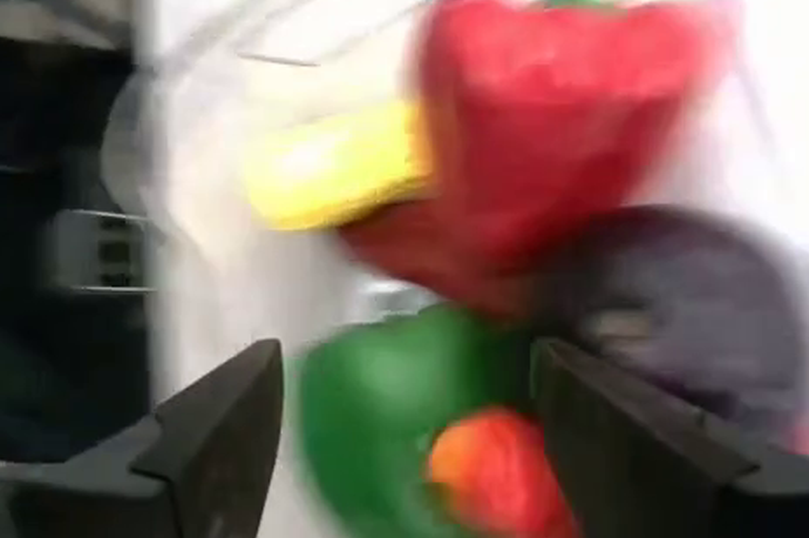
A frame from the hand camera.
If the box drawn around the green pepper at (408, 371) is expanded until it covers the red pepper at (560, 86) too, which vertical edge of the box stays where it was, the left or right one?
left

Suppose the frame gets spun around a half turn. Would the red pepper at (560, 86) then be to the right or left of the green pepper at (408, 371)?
left

